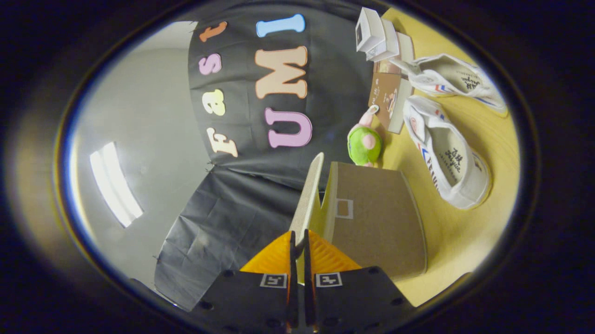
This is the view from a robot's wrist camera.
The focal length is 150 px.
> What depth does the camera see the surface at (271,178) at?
1.292 metres
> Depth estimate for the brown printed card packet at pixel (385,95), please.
0.334 metres
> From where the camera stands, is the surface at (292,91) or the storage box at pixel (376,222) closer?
the storage box at pixel (376,222)
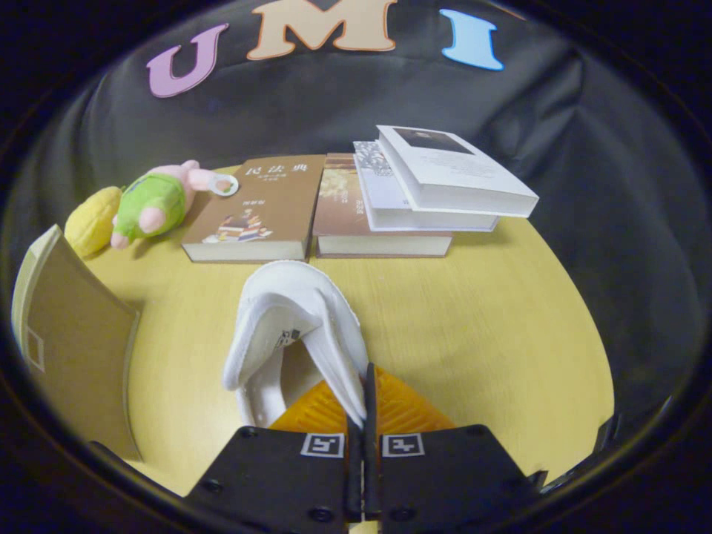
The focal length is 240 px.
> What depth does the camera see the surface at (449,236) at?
0.281 metres
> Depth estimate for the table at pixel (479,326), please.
0.236 metres
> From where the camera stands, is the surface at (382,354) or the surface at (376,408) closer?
the surface at (376,408)
